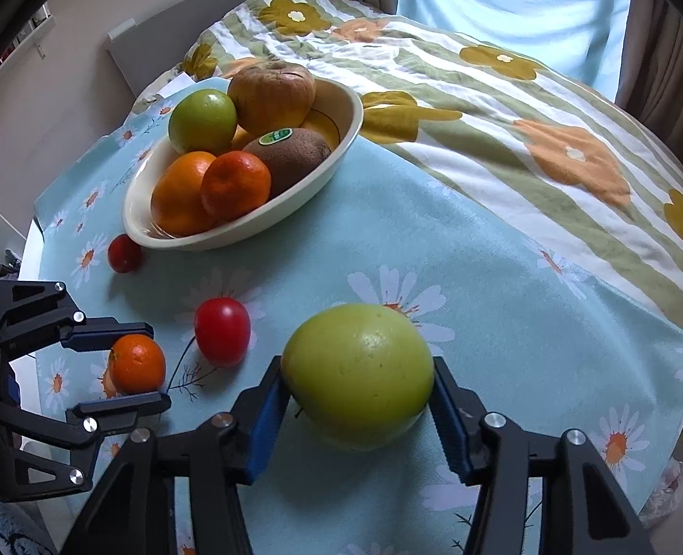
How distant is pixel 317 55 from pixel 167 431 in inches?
42.58

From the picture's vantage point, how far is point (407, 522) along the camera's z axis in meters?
0.094

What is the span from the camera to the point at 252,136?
22.2 cm

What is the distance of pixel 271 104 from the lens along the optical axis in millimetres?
178

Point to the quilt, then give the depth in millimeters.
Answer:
(522,123), 471 millimeters

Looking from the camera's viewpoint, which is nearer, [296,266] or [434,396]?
[434,396]

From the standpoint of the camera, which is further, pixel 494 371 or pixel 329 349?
pixel 494 371

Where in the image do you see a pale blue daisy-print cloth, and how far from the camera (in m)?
(450, 261), 0.152 m

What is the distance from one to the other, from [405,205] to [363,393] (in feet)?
0.417

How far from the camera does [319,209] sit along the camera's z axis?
7.21 inches

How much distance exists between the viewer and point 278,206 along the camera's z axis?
0.145 metres

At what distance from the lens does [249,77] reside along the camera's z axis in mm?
169

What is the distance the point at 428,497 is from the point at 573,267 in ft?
0.592

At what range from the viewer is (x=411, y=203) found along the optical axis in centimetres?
17.5

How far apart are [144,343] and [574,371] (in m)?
0.225

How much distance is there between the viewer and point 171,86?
0.768 metres

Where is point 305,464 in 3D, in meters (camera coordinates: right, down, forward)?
(-0.018, 0.086, 0.115)

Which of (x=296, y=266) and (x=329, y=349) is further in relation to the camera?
(x=296, y=266)

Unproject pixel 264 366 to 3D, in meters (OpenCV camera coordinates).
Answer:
(-0.040, 0.045, 0.141)
